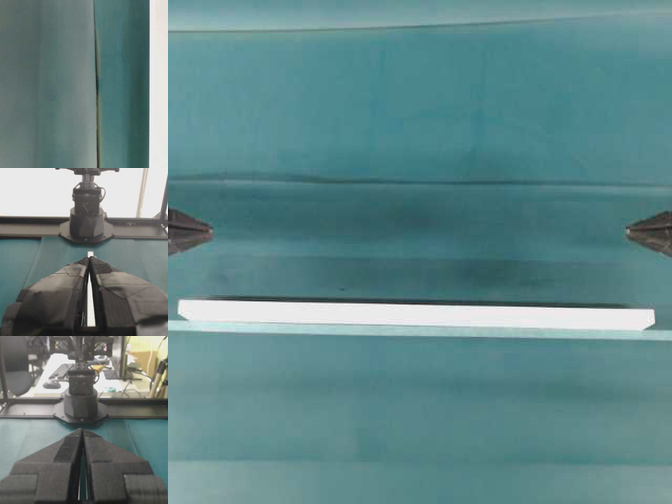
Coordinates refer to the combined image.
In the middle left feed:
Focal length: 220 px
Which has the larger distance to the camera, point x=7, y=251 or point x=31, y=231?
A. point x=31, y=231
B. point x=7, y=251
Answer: A
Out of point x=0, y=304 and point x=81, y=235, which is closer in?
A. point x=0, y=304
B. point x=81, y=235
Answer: A
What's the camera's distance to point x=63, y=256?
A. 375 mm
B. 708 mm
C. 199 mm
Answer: B
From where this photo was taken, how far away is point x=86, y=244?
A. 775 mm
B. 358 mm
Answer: A
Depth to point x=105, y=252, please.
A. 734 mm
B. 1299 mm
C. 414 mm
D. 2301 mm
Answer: A
